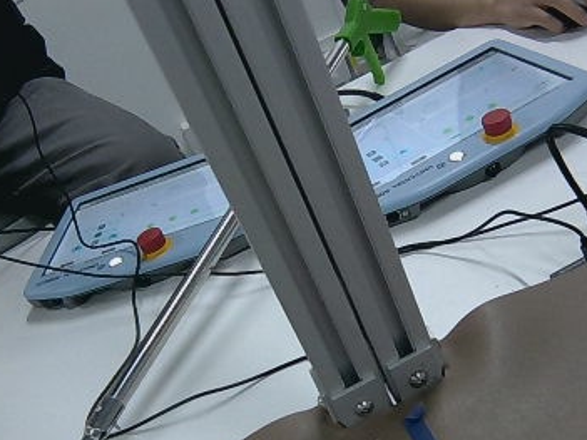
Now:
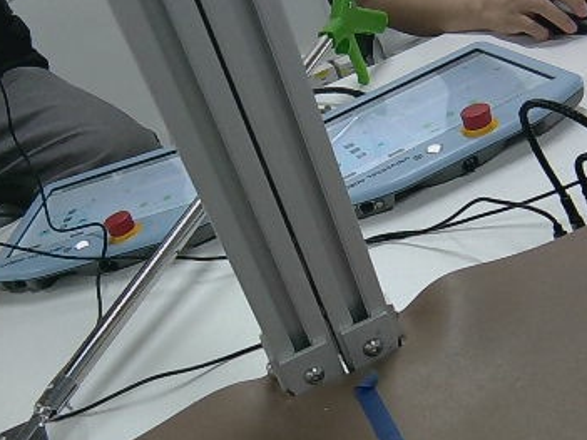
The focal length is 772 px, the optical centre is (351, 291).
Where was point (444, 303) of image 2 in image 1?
[483, 332]
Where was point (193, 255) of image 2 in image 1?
[226, 270]
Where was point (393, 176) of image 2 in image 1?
[417, 186]
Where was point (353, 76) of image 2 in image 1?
[368, 75]
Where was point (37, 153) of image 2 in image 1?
[61, 165]
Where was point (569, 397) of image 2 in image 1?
out of view
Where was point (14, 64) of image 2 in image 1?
[32, 75]
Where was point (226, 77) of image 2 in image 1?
[277, 144]
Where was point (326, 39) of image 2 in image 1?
[343, 43]
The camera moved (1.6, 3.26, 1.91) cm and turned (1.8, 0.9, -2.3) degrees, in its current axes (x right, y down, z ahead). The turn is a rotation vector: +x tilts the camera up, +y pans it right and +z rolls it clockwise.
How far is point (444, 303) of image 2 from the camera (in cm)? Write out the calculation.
Match in image 1: (483, 332)
Lens distortion: small
Without the rotation = (483, 332) rotated by (-1.8, -0.9, 2.3) degrees = (469, 361)
Parallax in y = 361 - 303 = 58 px
Pixels from centre = 361 - 291 = 70 px
Depth = (focal length * move down - pixels from centre * move ahead) / parallax = (772 * 3.26 - 70 * 1.91) / 58 = (2516.72 - 133.7) / 58 = 2383.02 / 58 = 41.1 cm
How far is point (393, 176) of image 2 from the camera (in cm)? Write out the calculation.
Match in image 1: (417, 186)
Lens distortion: small
Without the rotation = (417, 186) rotated by (-1.8, -0.9, 2.3) degrees = (408, 213)
Parallax in y = 213 - 176 = 37 px
Pixels from centre = 213 - 291 = -78 px
Depth = (focal length * move down - pixels from centre * move ahead) / parallax = (772 * 3.26 - (-78) * 1.91) / 37 = (2516.72 - (-148.98)) / 37 = 2665.7 / 37 = 72.0 cm
